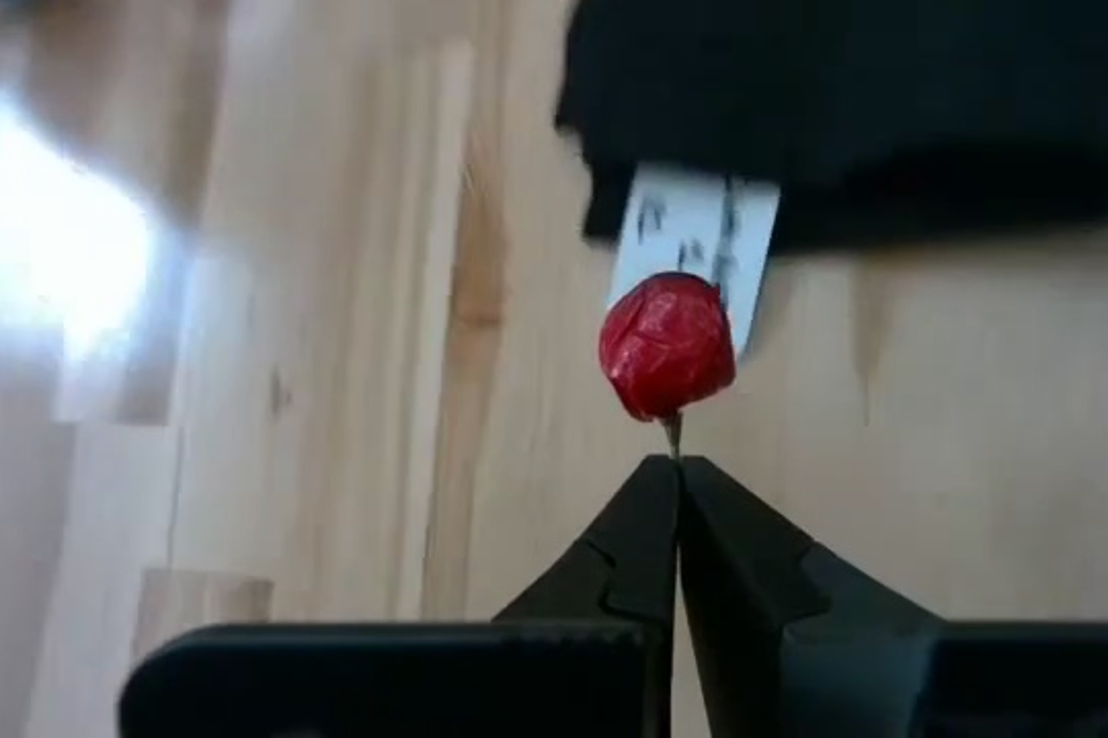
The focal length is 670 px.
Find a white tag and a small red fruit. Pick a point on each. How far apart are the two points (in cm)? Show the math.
White tag: pixel (694, 230), depth ~ 16.1 cm
Small red fruit: pixel (667, 347), depth ~ 9.9 cm
Difference in the image plane ~ 3.3 cm
Depth difference = 16.1 - 9.9 = 6.2 cm
Distance = sqrt(difference in the image plane**2 + depth difference**2) = sqrt(3.3**2 + 6.2**2) = 7.0 cm
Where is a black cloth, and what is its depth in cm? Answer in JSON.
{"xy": [930, 93], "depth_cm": 14.2}
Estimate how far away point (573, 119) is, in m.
0.17
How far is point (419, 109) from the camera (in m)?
0.19
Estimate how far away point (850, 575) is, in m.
0.07
